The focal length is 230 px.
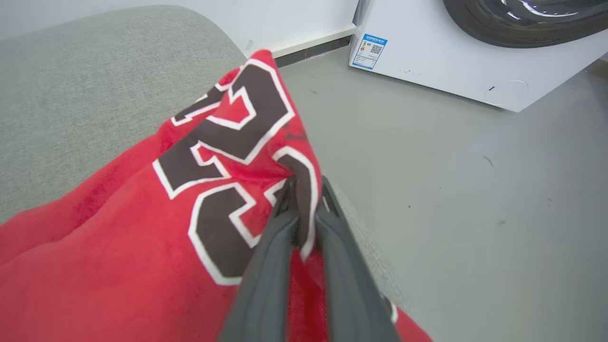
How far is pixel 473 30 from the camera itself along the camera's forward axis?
51.6cm

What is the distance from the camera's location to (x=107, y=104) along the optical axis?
191 mm

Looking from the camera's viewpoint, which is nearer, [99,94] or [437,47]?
[99,94]

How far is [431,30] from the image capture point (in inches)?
22.12

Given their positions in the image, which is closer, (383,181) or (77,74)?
(77,74)

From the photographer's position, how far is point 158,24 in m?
0.260

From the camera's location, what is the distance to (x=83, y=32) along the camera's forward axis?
0.233 m

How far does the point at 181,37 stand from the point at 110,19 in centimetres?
8.9

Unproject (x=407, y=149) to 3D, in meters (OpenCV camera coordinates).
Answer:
(0.265, -0.050, 0.591)

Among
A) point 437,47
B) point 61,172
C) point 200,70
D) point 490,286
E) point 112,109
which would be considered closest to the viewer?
point 61,172

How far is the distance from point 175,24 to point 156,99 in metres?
0.128

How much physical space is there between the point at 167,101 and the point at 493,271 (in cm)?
62.6

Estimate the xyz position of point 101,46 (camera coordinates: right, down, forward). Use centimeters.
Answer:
(-20.5, -12.5, 22.4)

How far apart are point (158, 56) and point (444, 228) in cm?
57.5

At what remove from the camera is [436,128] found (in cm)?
64.3

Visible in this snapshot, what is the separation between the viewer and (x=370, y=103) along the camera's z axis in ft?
2.177

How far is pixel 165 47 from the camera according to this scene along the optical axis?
239 millimetres
